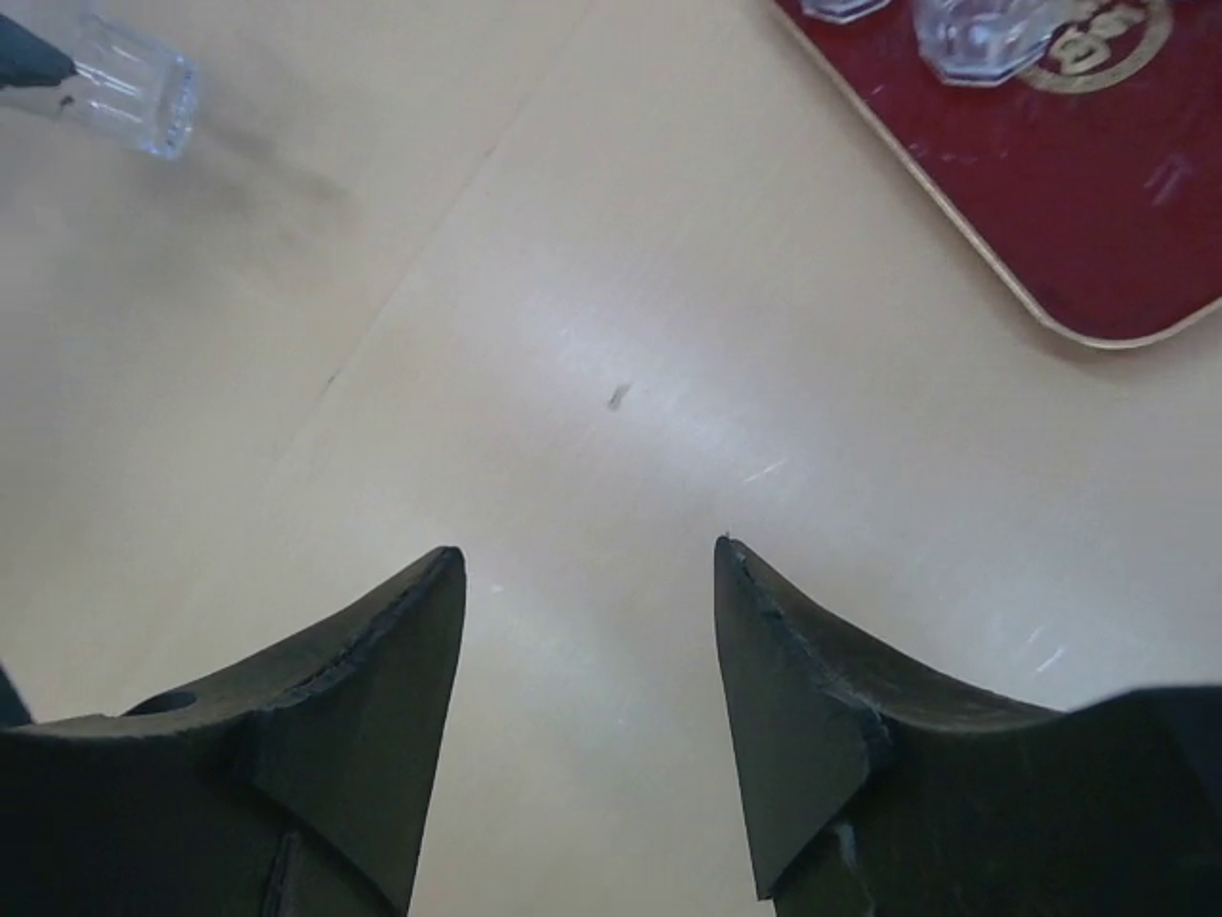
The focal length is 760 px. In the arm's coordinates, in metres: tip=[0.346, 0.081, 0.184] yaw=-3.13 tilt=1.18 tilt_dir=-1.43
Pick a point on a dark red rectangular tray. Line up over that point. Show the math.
Dark red rectangular tray: pixel (1075, 170)
Going straight down, the gripper lands at: (730, 621)
Offset right in the image ≈ 0.140 m
Offset up in the image ≈ 0.153 m
Image right, in the arm's axes = (cos(yaw), sin(yaw)) = (cos(-3.13), sin(-3.13)) = (-1.000, -0.012)
Image up, in the arm's axes = (-sin(yaw), cos(yaw)) = (0.012, -1.000)
Move = offset right · image right + offset up · image up = 0.140 · (-1.000, -0.012) + 0.153 · (0.012, -1.000) = (-0.138, -0.155) m
New position = tip + move = (0.346, 0.081) + (-0.138, -0.155) = (0.208, -0.074) m
Distance to move = √((-0.138)² + (-0.155)²) = 0.208 m
Already lined up (within 0.02 m)? 0.208 ≥ 0.02, so no
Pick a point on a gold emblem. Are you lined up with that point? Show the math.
Gold emblem: pixel (1110, 39)
Going straight down, the gripper lands at: (730, 621)
Offset right in the image ≈ 0.158 m
Offset up in the image ≈ 0.203 m
Image right, in the arm's axes = (cos(yaw), sin(yaw)) = (cos(-3.13), sin(-3.13)) = (-1.000, -0.012)
Image up, in the arm's axes = (-sin(yaw), cos(yaw)) = (0.012, -1.000)
Move = offset right · image right + offset up · image up = 0.158 · (-1.000, -0.012) + 0.203 · (0.012, -1.000) = (-0.156, -0.205) m
New position = tip + move = (0.346, 0.081) + (-0.156, -0.205) = (0.190, -0.124) m
Distance to move = √((-0.156)² + (-0.205)²) = 0.258 m
Lined up (within 0.02 m)? 0.258 ≥ 0.02, so no
